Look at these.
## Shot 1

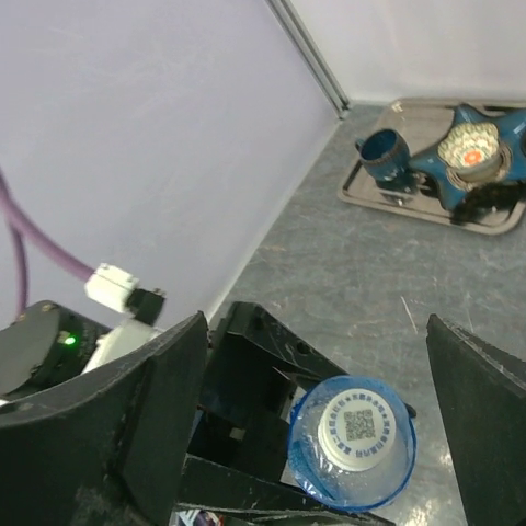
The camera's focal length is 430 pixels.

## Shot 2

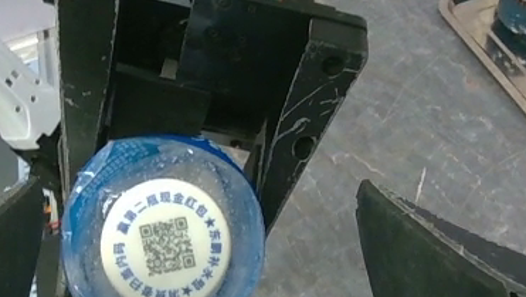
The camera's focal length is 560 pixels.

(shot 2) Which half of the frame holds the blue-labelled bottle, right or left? Left
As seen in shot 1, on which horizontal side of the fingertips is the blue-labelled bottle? Right
